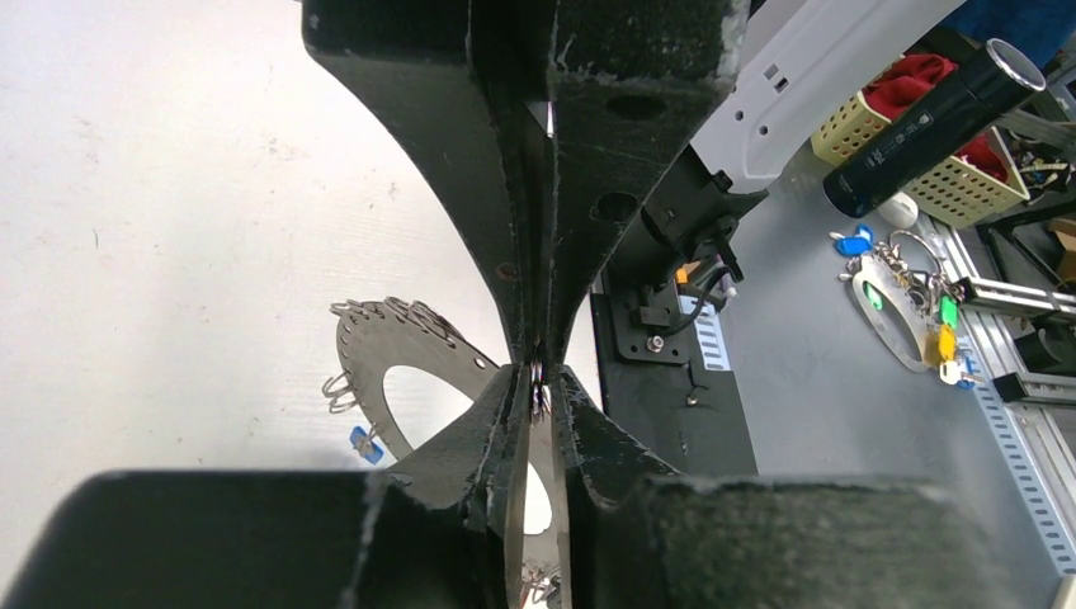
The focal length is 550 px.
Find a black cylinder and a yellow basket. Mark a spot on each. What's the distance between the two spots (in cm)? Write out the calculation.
Black cylinder: at (995, 81), depth ≈ 51.8 cm
Yellow basket: at (954, 190), depth ≈ 69.7 cm
Gap in the image plane ≈ 11.6 cm
Depth gap = 69.7 - 51.8 = 17.9 cm
Distance = √(gap in the image plane² + depth gap²) = √(11.6² + 17.9²) = 21.3 cm
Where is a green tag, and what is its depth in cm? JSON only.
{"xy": [951, 314], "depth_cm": 63.8}
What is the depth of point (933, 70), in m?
0.70
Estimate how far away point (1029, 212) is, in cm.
263.6
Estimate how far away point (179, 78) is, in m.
0.42
